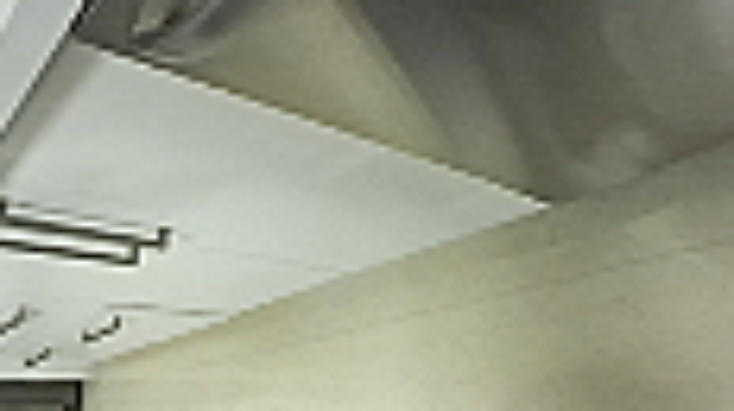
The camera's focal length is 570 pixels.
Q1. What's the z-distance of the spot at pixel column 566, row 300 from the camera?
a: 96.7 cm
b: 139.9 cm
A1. a

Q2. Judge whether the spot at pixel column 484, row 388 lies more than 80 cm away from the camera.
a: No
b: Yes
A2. b

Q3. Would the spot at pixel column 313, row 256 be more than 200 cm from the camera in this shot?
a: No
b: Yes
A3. a

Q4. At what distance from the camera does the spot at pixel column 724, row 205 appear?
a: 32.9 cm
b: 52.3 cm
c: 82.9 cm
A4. c

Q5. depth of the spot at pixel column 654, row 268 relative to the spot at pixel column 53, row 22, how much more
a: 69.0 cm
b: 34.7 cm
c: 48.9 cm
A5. c

